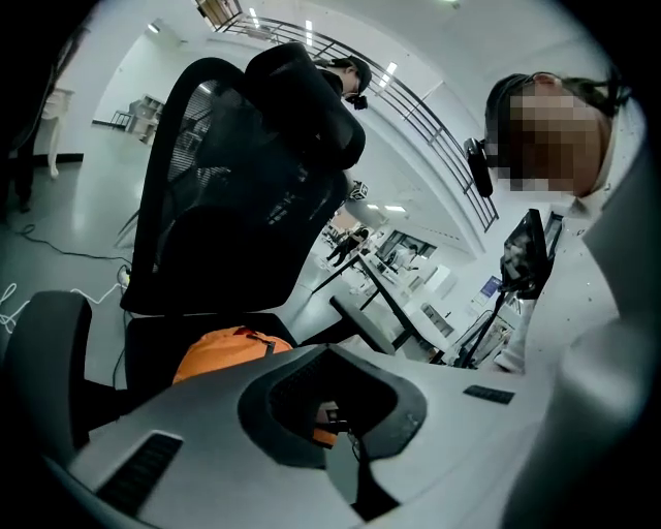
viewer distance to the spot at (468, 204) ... 235.8 cm
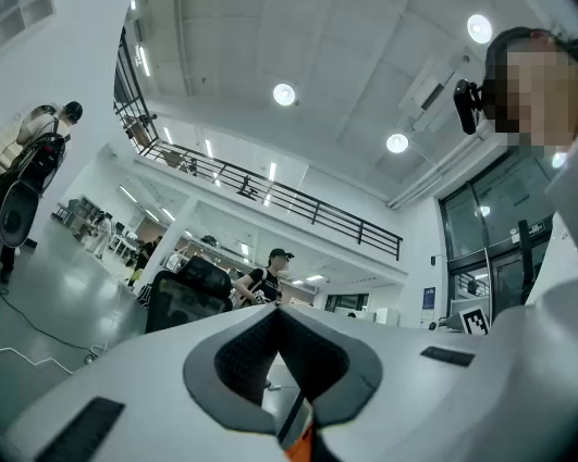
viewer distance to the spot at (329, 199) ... 431.3 cm
